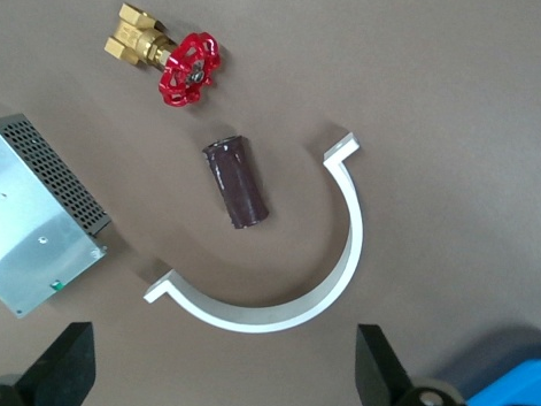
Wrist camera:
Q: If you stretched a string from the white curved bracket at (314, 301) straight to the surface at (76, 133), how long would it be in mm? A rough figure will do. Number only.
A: 221
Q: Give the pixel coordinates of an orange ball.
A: Not in frame
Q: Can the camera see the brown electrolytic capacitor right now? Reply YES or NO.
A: YES
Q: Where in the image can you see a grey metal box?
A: (2, 211)
